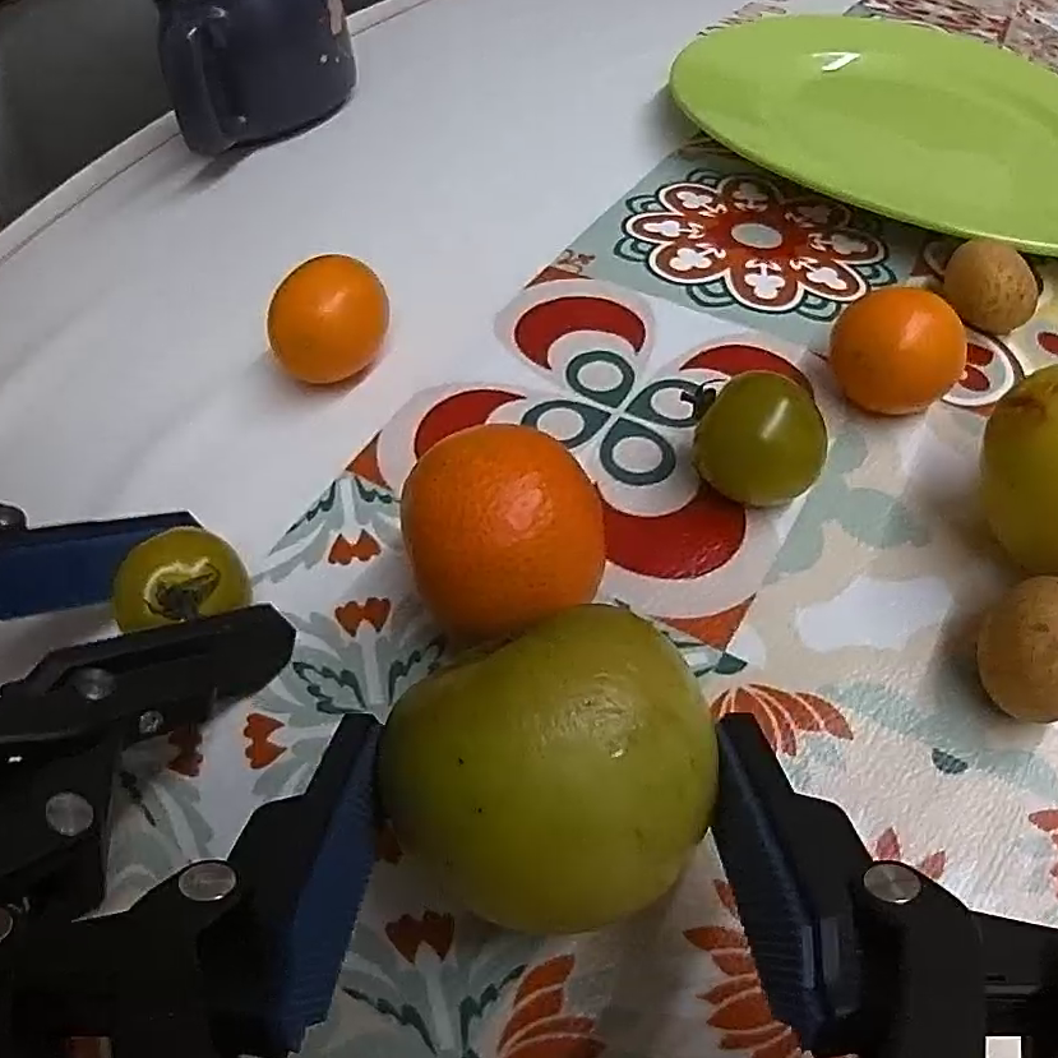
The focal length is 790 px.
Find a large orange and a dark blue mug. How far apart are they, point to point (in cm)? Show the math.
Large orange: pixel (507, 526), depth ~ 12.8 cm
Dark blue mug: pixel (257, 42), depth ~ 27.4 cm
Difference across the image ~ 23.5 cm
Depth difference = 27.4 - 12.8 = 14.6 cm
Distance = sqrt(difference across the image**2 + depth difference**2) = sqrt(23.5**2 + 14.6**2) = 27.7 cm
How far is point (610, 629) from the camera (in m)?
0.107
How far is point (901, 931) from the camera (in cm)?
6.7
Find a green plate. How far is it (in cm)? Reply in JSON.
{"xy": [928, 155], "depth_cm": 25.4}
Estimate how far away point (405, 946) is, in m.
0.119
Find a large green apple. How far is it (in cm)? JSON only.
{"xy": [549, 766], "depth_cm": 9.3}
